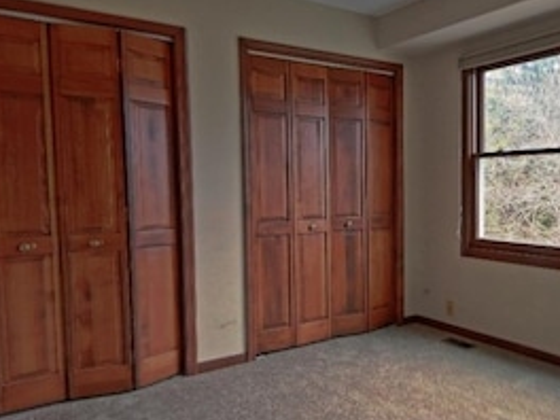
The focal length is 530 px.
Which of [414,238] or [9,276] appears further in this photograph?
[414,238]

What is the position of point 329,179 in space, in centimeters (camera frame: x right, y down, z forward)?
(43, -24, 412)

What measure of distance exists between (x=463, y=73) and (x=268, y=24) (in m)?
1.48

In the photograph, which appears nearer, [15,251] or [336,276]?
[15,251]

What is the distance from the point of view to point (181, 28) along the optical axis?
355 cm

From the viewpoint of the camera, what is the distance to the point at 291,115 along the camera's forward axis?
12.9ft

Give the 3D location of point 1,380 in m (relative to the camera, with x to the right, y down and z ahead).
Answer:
(-1.40, 0.91, 3.25)

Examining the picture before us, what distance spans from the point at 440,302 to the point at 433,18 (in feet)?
7.38

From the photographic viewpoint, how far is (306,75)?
3986 mm

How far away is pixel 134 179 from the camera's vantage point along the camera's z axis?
3463 mm

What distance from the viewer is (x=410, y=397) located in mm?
2917

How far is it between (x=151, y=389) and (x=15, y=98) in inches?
70.7

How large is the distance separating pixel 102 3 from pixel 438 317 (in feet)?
10.6

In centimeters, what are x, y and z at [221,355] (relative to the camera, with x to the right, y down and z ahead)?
(-33, 98, 375)

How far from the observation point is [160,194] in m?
3.57

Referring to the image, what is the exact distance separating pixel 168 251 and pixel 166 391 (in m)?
0.85

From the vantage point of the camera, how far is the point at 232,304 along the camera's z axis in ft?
12.4

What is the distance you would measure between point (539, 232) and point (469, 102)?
114 cm

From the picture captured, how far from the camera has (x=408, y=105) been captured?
4347 millimetres

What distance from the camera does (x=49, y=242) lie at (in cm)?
332

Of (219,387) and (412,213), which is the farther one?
(412,213)
